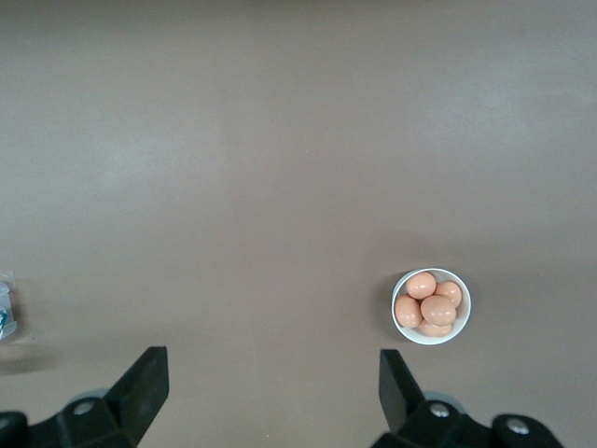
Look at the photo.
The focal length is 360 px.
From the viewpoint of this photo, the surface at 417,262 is 575 mm away.
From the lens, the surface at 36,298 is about 590 mm away.
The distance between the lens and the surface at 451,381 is 597 mm.
